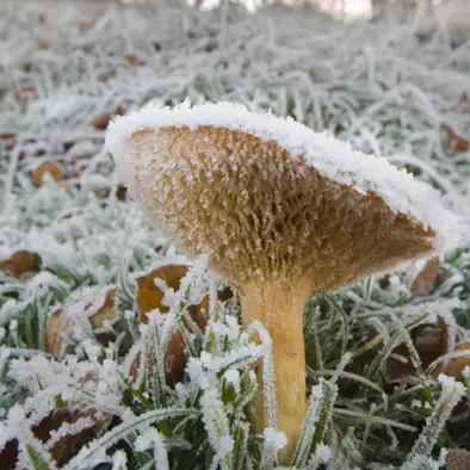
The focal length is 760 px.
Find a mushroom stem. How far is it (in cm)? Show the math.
Location: (286, 351)
Opposite edges: (274, 279), (291, 458)
Size in the image = sqrt((291 - 274)^2 + (458 - 279)^2) = 180 px
Real size ≈ 4.2 cm
Distance from the camera = focal length * real size / size in the image = 760 * 4.2 / 180 = 17.7 cm
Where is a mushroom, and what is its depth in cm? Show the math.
Location: (274, 216)
Opposite edges: (113, 119), (385, 270)
Size in the image = sqrt((385 - 113)^2 + (270 - 119)^2) = 311 px
Real size ≈ 6.7 cm
Distance from the camera = focal length * real size / size in the image = 760 * 6.7 / 311 = 16.4 cm
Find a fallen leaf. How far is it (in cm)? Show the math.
Location: (422, 348)
Opposite edges: (387, 378), (446, 327)
Size in the image = sqrt((446 - 387)^2 + (378 - 327)^2) = 78 px
Real size ≈ 2.4 cm
Distance from the camera = focal length * real size / size in the image = 760 * 2.4 / 78 = 23.4 cm
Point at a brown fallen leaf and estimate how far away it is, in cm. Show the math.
Location: (69, 323)
Opposite edges: (45, 344), (115, 301)
Size in the image = sqrt((115 - 45)^2 + (344 - 301)^2) = 82 px
Real size ≈ 2.5 cm
Distance from the camera = focal length * real size / size in the image = 760 * 2.5 / 82 = 23.2 cm
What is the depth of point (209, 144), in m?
0.153
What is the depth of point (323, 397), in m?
0.173
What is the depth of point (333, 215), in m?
0.163
